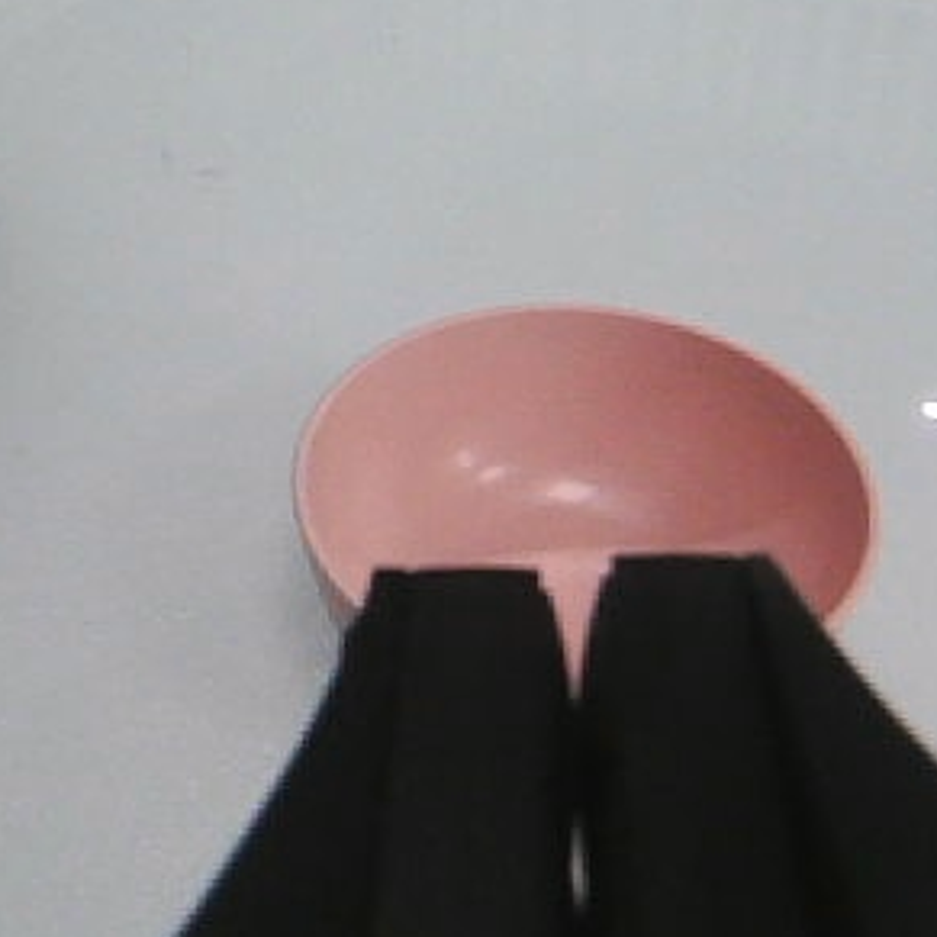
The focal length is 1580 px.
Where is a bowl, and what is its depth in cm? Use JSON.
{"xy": [542, 439], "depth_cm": 42.7}
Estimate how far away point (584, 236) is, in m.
0.56
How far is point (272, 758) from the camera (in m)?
0.37
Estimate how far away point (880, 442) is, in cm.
48.0
